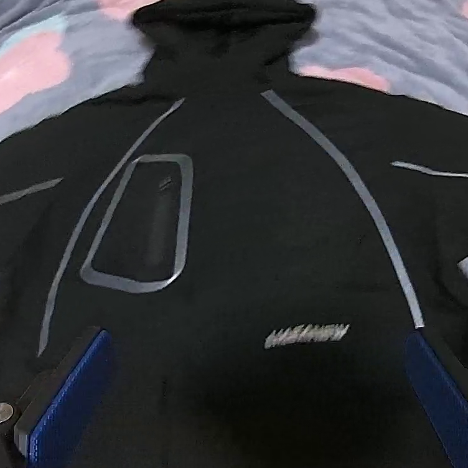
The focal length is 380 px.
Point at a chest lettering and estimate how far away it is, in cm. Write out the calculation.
Pixel: (306, 336)
Endpoints: (265, 339), (348, 329)
Apparent size = sqrt((348 - 265)^2 + (339 - 329)^2) = 84 px
Physical size ≈ 7.2 cm
Distance from the camera = focal length * physical size / apparent size = 380 * 7.2 / 84 = 32.6 cm
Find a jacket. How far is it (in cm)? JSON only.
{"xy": [246, 295], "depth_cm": 33.8}
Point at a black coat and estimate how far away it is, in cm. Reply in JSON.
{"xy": [246, 233], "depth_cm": 37.2}
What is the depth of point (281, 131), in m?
0.436
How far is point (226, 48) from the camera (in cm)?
51.0
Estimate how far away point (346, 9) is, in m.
0.606
